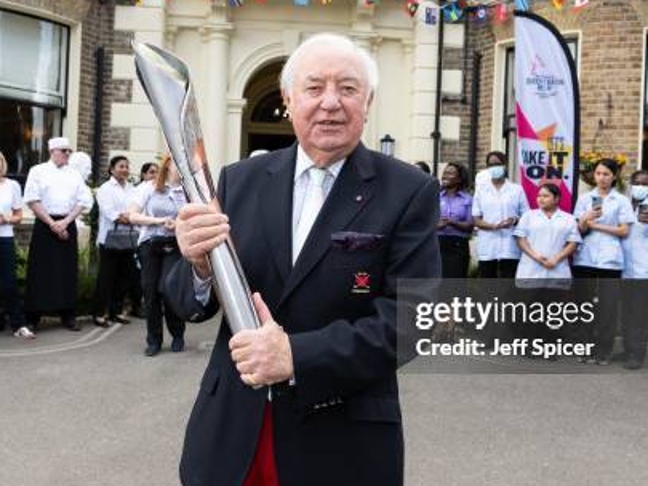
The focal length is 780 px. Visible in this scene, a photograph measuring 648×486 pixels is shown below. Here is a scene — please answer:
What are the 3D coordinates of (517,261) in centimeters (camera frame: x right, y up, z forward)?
(203, -19, 829)

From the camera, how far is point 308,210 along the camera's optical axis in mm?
1970

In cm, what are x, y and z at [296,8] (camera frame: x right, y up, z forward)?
(-43, 368, 1220)

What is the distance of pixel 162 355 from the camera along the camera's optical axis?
24.1 ft

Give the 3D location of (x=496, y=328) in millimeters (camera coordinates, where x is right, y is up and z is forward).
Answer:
(1540, -762, 7060)

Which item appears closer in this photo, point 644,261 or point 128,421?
point 128,421

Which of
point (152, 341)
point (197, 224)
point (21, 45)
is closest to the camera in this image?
point (197, 224)

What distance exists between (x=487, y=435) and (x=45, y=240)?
5.02 metres

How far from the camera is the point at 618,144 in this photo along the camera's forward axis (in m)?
11.0

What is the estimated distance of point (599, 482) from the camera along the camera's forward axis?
4.39 meters

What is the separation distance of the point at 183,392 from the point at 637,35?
832cm

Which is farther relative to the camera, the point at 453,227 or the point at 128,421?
the point at 453,227

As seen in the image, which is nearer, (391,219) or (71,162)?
(391,219)

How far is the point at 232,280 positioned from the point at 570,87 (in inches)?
357

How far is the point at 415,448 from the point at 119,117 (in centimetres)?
845

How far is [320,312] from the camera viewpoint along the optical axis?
73.3 inches

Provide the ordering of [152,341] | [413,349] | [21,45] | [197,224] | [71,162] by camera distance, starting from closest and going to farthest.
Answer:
[197,224]
[413,349]
[152,341]
[71,162]
[21,45]

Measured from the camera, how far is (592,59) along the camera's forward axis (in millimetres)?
11091

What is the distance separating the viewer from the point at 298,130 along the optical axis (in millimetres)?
1943

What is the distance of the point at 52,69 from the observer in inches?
444

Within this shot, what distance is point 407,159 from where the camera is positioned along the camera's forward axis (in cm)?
1223

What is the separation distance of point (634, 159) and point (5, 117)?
877cm

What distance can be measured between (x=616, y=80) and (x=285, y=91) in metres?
10.1
